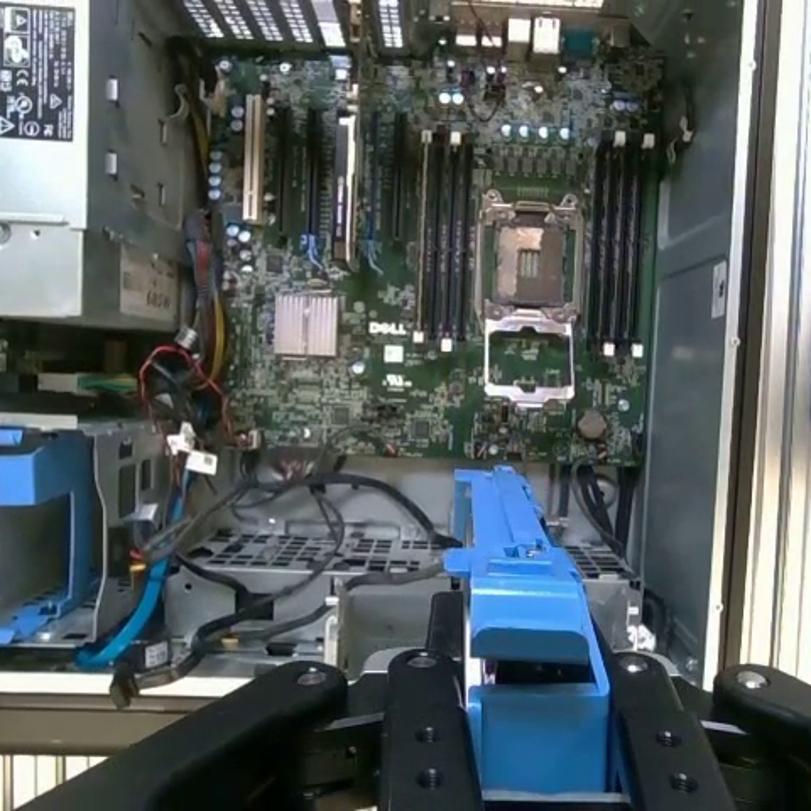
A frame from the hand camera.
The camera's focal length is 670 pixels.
> Not the length, the width: how wide is the motherboard at pixel (438, 223)? Tell me briefly.
Around 0.312 m, I'd say.
> how far away is the motherboard at pixel (438, 223) from the camera in this shot
Answer in a sentence.
It's roughly 0.483 m from the lens.
